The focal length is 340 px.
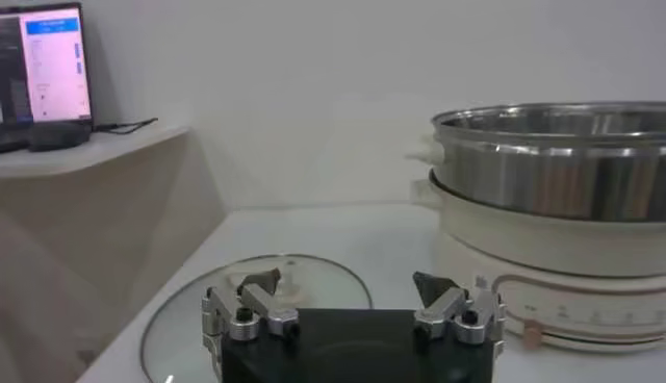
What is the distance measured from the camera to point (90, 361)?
1011 mm

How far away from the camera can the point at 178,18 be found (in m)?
0.684

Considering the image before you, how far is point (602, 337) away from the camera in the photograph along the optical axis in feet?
1.080

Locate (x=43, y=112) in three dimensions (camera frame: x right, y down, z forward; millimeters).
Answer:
(-605, -166, 703)

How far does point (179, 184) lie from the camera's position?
2.636 feet

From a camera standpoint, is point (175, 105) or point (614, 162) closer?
point (614, 162)

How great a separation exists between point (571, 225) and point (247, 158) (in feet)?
2.067

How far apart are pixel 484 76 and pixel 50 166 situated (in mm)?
728

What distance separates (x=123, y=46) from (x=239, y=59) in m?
0.251

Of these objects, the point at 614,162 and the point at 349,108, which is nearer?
the point at 614,162

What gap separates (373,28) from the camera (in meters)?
0.665

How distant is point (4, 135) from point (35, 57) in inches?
7.33

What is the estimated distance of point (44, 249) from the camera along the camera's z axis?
898 mm

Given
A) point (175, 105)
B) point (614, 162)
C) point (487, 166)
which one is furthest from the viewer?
point (175, 105)

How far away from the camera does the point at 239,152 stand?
30.18 inches

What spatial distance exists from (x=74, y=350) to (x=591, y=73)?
4.868 ft

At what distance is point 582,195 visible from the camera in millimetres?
293

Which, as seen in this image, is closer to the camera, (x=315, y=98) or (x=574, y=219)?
(x=574, y=219)

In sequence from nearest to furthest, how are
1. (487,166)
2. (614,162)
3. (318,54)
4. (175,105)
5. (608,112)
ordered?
(614,162) → (487,166) → (608,112) → (318,54) → (175,105)

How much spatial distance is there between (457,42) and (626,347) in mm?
553

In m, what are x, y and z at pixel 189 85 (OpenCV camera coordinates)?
(-0.309, -0.228, 0.726)

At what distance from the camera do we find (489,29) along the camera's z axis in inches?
25.47

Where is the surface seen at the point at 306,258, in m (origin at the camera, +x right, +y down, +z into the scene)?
(-0.047, 0.110, 0.573)
